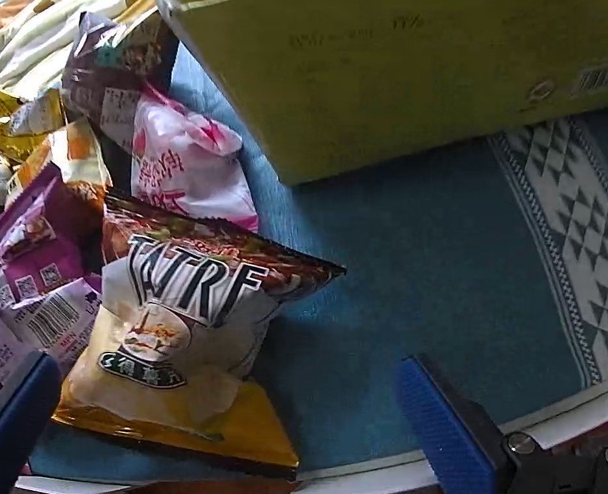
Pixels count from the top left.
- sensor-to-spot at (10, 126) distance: 24 centimeters
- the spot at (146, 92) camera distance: 23 centimeters
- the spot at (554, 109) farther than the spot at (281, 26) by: 6 centimeters
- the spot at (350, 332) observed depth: 18 centimeters
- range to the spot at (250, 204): 19 centimeters
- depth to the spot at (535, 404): 15 centimeters
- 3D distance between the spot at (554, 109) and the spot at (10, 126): 36 centimeters
